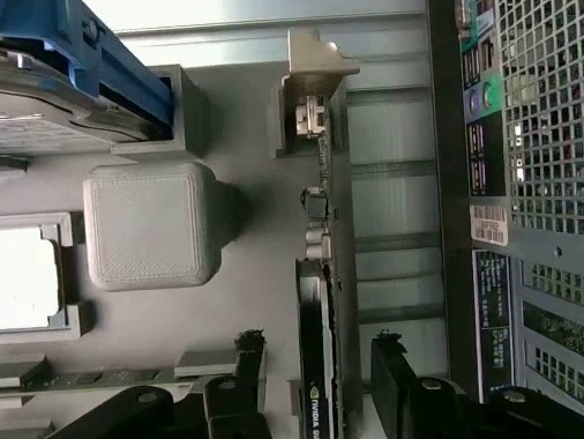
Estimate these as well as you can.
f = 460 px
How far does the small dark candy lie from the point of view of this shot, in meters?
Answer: no small dark candy visible
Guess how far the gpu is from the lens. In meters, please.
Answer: 0.172
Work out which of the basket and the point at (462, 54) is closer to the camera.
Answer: not visible
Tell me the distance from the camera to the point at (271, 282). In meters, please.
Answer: 0.241
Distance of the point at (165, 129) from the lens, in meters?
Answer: 0.200
